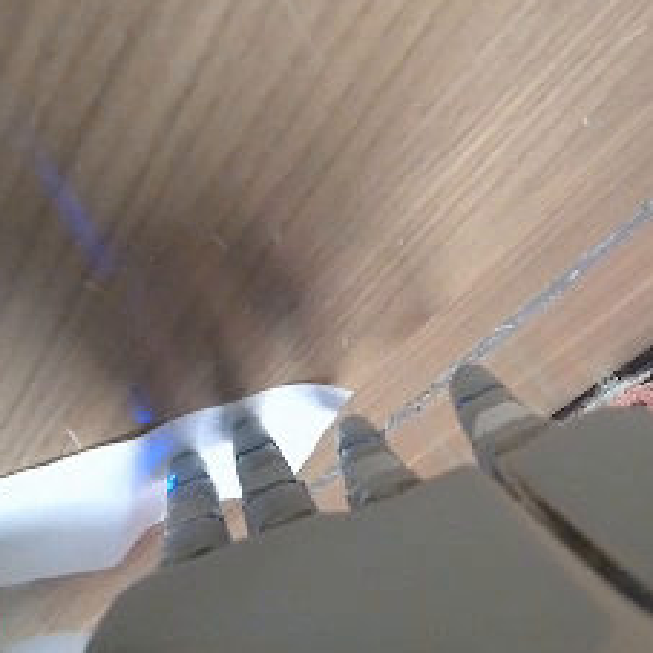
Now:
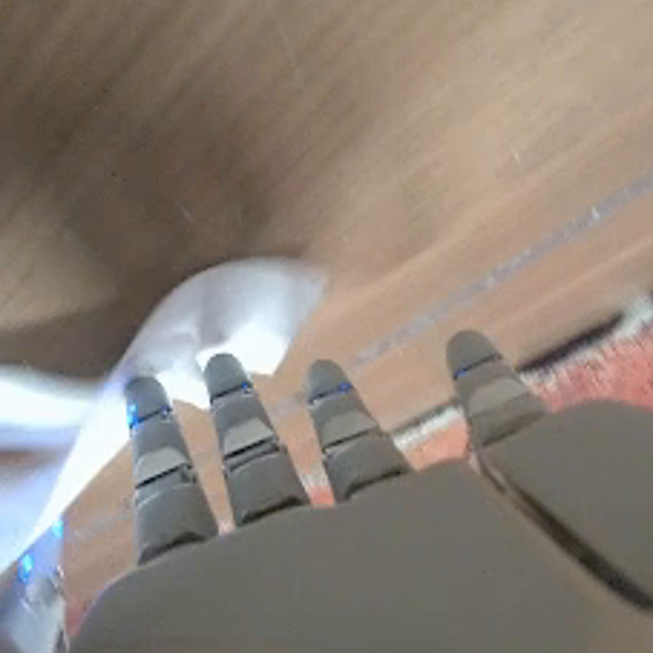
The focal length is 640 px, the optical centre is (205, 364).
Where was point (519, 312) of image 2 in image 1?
[609, 307]
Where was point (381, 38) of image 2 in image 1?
out of view
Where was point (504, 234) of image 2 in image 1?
[582, 217]
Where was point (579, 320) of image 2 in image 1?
out of view
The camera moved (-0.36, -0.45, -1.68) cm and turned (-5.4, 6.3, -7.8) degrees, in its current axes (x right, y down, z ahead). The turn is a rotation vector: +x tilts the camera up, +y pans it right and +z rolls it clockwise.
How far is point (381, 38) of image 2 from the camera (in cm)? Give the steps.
Match in image 1: out of view, so can't triangulate
Estimated depth: about 11.8 cm
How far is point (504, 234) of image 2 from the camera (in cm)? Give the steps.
Match in image 1: (582, 217)
Lens distortion: small, but non-square pixels can throw off triangulation
Estimated depth: about 23.5 cm
